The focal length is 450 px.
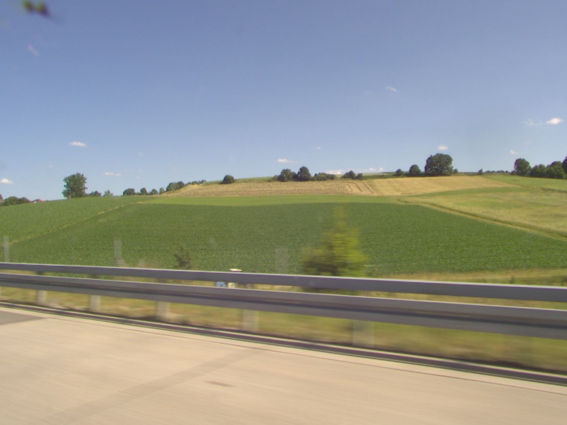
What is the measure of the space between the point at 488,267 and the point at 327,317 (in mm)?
69052

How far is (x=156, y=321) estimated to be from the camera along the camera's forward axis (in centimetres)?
812

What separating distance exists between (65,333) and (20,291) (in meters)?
6.77

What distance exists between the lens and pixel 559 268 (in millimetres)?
66860

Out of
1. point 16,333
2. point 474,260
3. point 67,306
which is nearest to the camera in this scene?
point 16,333

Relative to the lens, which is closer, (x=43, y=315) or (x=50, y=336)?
(x=50, y=336)

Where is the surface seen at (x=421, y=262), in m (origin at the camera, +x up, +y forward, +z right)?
(-8.30, 77.39, 23.63)

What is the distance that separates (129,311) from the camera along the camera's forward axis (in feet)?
30.0

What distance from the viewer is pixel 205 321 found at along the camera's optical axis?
799 cm

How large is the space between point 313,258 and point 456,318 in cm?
864

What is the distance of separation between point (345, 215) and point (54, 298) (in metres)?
8.02

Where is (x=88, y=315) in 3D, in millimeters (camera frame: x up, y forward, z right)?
(-1997, 8964, -3897)

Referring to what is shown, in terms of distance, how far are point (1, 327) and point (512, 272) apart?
6885 cm

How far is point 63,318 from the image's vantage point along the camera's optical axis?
8.72 meters

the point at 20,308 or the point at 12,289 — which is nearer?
the point at 20,308

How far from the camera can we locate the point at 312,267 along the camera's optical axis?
13.1 metres

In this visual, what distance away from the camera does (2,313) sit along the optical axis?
918 centimetres

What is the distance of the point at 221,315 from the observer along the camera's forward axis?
333 inches

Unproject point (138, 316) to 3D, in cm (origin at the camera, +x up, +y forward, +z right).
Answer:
(-194, 861, -279)

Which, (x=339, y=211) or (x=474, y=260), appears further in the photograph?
(x=474, y=260)

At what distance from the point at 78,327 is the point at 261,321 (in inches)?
126

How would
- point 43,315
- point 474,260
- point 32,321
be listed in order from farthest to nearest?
point 474,260 > point 43,315 > point 32,321

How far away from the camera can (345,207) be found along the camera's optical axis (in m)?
13.3
